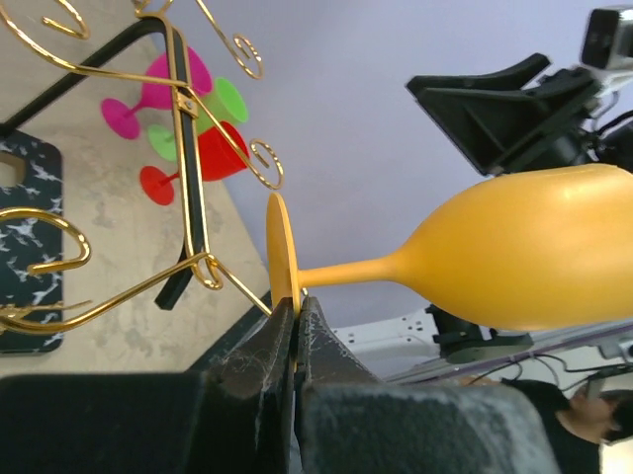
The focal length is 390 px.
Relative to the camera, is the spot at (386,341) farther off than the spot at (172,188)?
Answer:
No.
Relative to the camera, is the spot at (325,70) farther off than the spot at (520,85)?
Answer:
Yes.
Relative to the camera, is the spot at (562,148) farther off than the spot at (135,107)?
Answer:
No.
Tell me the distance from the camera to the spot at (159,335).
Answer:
548 millimeters.
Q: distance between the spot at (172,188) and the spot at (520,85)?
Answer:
573 millimeters.
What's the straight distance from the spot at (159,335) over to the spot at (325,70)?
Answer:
592 millimeters.
